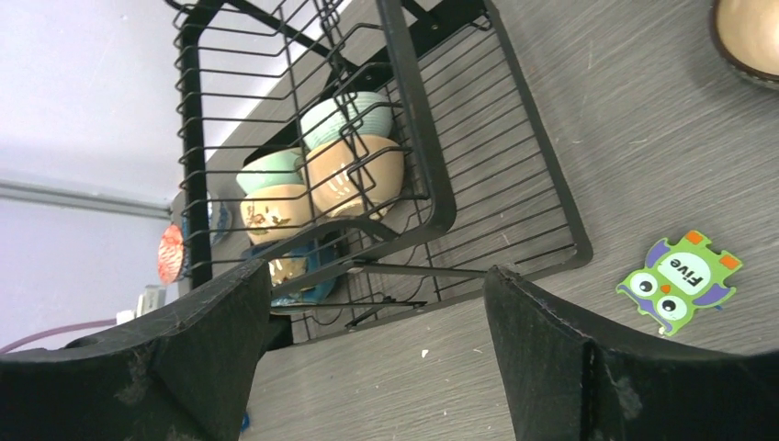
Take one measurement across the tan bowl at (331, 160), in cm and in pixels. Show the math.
Actual size: about 10.0 cm
Opposite edges: (311, 186), (403, 165)
Size in the image = sqrt((403 - 311)^2 + (186 - 165)^2) = 94 px
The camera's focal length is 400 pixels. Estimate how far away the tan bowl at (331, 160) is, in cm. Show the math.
Distance = focal length * actual size / size in the image = 400 * 10.0 / 94 = 42.6 cm
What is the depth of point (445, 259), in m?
0.433
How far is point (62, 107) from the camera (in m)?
0.659
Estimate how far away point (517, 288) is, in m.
0.115
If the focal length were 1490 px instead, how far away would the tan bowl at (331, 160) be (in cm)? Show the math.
Distance = focal length * actual size / size in the image = 1490 * 10.0 / 94 = 158.5 cm
